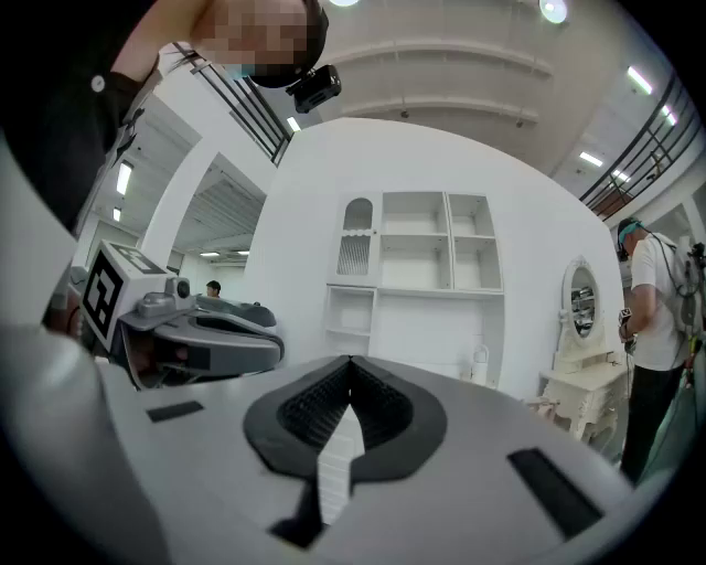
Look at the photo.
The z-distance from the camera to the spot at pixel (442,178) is 1.16 m.
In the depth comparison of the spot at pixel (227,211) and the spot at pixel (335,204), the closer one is the spot at pixel (335,204).
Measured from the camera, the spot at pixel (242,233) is 2.98 m away.
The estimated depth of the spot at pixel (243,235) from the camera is 3.02 m.
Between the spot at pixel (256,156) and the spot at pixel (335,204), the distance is 1.23 m.
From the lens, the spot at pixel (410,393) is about 0.06 m away.
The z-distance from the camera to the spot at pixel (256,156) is 1.48 m.
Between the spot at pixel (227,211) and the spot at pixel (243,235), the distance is 0.81 m.
